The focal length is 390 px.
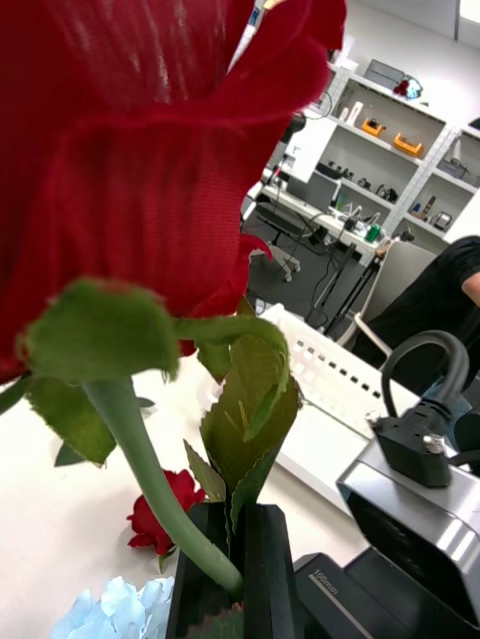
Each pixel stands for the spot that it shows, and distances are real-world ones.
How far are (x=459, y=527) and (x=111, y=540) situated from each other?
39.7 centimetres

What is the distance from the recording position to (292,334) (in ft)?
2.599

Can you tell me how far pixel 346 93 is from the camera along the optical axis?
4.998 meters

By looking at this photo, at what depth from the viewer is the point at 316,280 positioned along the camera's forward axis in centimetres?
382.6

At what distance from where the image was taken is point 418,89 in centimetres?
469.6

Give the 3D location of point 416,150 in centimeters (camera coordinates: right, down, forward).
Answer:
(215.0, -204.9, 468.9)

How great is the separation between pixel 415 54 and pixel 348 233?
3.662 m

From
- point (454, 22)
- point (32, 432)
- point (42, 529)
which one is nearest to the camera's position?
point (42, 529)

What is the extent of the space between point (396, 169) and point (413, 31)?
5.271 ft

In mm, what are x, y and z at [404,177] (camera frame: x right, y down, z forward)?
(2077, -1784, 4865)

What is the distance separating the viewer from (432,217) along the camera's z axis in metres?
4.832

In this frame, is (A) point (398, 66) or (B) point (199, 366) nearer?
(B) point (199, 366)

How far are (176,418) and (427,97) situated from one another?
18.343ft

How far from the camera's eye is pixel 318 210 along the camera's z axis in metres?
2.855

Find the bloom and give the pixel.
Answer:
(150, 150)

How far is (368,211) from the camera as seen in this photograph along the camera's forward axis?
16.671ft

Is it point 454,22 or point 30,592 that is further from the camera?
point 454,22

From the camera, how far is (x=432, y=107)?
15.526ft
